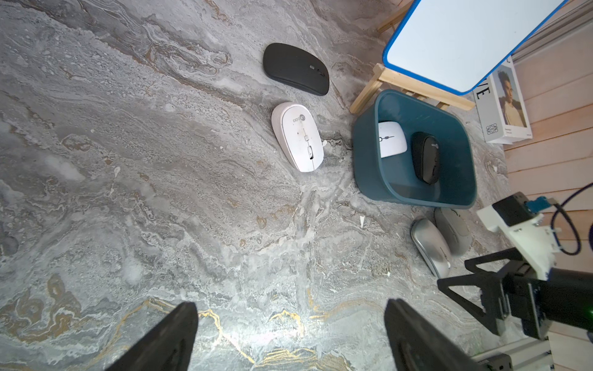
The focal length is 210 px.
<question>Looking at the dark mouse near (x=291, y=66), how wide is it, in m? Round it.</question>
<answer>0.06 meters</answer>
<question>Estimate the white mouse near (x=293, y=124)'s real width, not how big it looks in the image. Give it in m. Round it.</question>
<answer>0.06 meters</answer>
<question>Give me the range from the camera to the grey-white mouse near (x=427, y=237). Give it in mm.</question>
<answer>366 millimeters</answer>
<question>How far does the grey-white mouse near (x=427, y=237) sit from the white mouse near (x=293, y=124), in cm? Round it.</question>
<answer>30 centimeters</answer>
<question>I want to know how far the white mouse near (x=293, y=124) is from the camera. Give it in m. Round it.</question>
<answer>0.28 meters</answer>
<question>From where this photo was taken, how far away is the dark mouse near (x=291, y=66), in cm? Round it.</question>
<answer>30 centimeters</answer>
